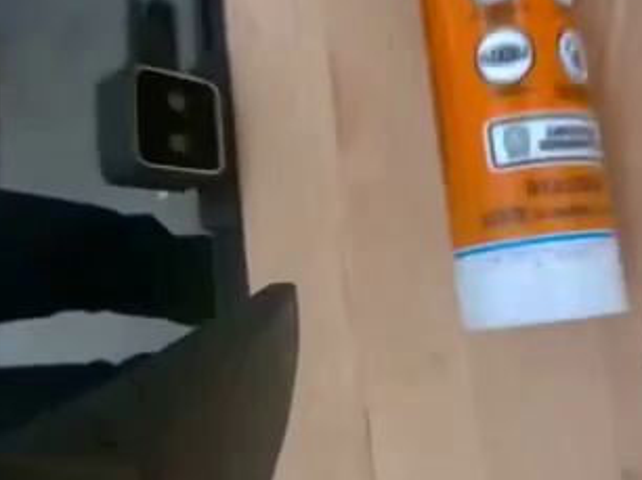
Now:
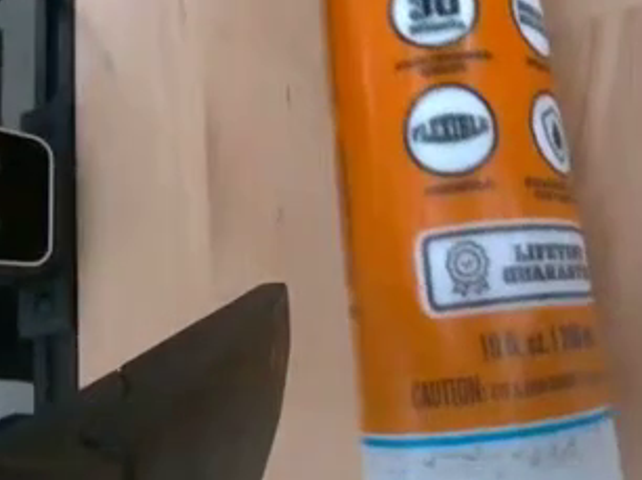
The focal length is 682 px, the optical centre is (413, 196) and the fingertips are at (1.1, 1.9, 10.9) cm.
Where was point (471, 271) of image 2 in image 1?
[518, 143]
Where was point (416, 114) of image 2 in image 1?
[482, 47]
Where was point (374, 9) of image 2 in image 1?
out of view
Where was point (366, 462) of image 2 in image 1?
[456, 267]
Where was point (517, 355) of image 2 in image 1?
[548, 194]
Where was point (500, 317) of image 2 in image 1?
[537, 171]
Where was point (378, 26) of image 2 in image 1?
out of view
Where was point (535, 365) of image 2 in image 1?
[560, 200]
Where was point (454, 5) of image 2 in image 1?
out of view
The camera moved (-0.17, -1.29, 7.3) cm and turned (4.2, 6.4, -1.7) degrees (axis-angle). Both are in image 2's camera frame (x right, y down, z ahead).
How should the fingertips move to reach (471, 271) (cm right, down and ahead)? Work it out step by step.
Match in image 1: (518, 143)
Lens distortion: small
Without the rotation = (518, 143) rotated by (-4.2, -6.4, 1.7) degrees = (442, 195)
Parallax in y = 195 − 271 = -76 px
Pixels from centre = 195 − 196 = -1 px
Depth = (focal length × move down − pixels from centre × move ahead) ÷ parallax = (682 × (-1.29) − (-1) × 7.3) ÷ (-76) = (-879.78 − (-7.3)) ÷ (-76) = -872.48 ÷ (-76) = 11.5 cm
Right of the camera = (x − centre x) × depth ÷ focal length = (471 − 413) × 11.5 ÷ 682 = 1.0 cm
Down from the camera = (y − centre y) × depth ÷ focal length = (271 − 196) × 11.5 ÷ 682 = 1.3 cm
From the fingertips = (right, down, depth) − fingertips = (1.0, 1.3, 11.5) − (1.1, 1.9, 10.9) = (-0.1, -0.6, 0.6) cm
Between the fingers? maybe
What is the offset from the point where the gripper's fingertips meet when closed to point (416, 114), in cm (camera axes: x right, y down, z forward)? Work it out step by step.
Match in image 1: (482, 47)
Lens distortion: small
Without the rotation = (482, 47) rotated by (-4.2, -6.4, 1.7) degrees = (409, 100)
Parallax in y = 100 − 114 = -14 px
Pixels from centre = 100 − 196 = -96 px
Depth = (focal length × move down − pixels from centre × move ahead) ÷ parallax = (682 × (-1.29) − (-96) × 7.3) ÷ (-14) = (-879.78 − (-700.8)) ÷ (-14) = -178.98 ÷ (-14) = 12.8 cm
Right of the camera = (x − centre x) × depth ÷ focal length = (416 − 413) × 12.8 ÷ 682 = 0.1 cm
Down from the camera = (y − centre y) × depth ÷ focal length = (114 − 196) × 12.8 ÷ 682 = -1.5 cm
From the fingertips = (right, down, depth) − fingertips = (0.1, -1.5, 12.8) − (1.1, 1.9, 10.9) = (-1.0, -3.4, 1.9) cm
Between the fingers? no
